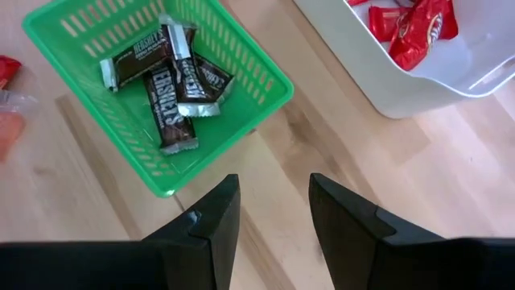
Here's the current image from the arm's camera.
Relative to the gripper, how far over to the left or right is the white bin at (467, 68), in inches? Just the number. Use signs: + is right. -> 7.2
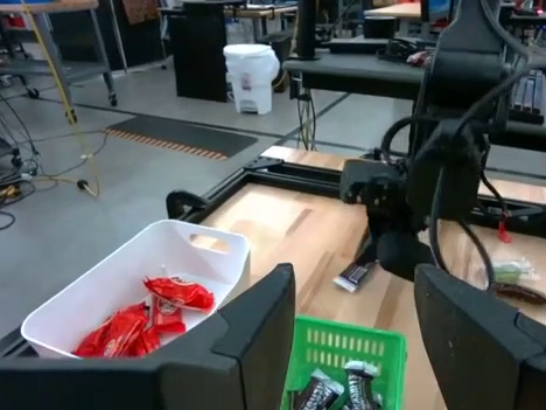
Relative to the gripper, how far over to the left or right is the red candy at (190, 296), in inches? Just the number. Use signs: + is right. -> -6.3
